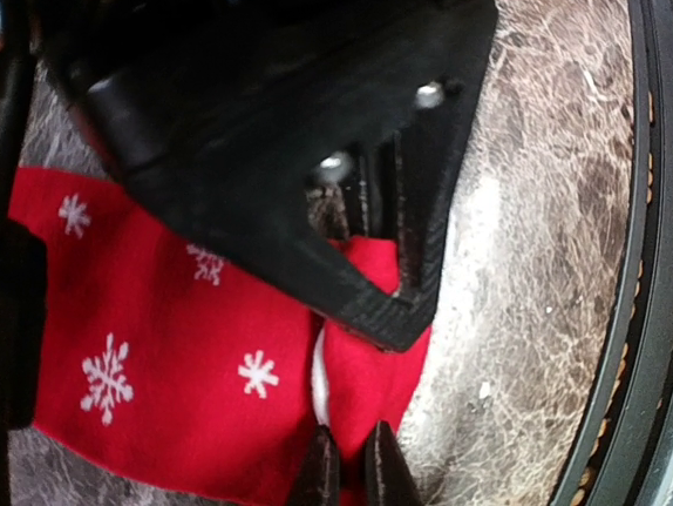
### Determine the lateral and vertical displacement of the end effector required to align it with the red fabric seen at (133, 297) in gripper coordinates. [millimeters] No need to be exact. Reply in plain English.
It's 60 mm to the left and 25 mm up.

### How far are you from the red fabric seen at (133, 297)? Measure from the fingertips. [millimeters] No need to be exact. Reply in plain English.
It's 69 mm.

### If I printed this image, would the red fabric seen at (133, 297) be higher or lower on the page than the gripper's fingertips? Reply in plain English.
In the image, the red fabric seen at (133, 297) appears higher than the gripper's fingertips.

